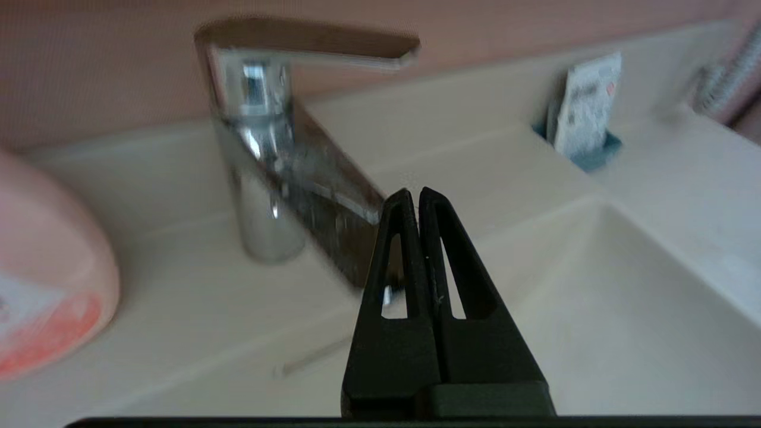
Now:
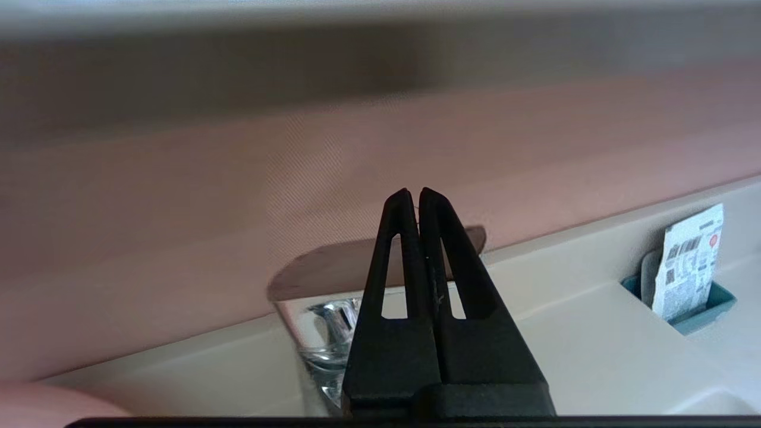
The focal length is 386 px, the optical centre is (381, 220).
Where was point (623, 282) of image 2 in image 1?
[533, 126]
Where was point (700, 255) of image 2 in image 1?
[597, 101]
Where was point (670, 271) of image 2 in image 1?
[572, 114]
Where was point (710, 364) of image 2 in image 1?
[590, 181]
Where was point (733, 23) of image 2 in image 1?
out of view
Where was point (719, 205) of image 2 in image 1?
[618, 54]
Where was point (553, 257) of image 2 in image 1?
[468, 88]
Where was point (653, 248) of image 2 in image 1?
[558, 92]
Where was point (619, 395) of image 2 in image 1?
[515, 202]
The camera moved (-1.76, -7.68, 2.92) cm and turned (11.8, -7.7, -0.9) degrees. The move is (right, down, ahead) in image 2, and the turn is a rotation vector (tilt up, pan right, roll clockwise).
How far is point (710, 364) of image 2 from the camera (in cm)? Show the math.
In image 1: (590, 181)
Lens distortion: small
Corrected for the turn = (590, 181) rotated by (-11.8, 7.7, 0.9) degrees = (663, 265)
Disparity in y = 265 − 364 = -99 px
Pixels from centre = 265 − 220 = 45 px
Depth = (focal length × move down − pixels from centre × move ahead) / disparity = (386 × (-7.68) − 45 × 2.92) / (-99) = (-2964.48 − 131.4) / (-99) = -3095.88 / (-99) = 31.3 cm
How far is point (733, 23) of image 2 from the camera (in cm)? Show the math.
In image 1: out of view, so can't triangulate
Depth by eye ≈ 28.5 cm
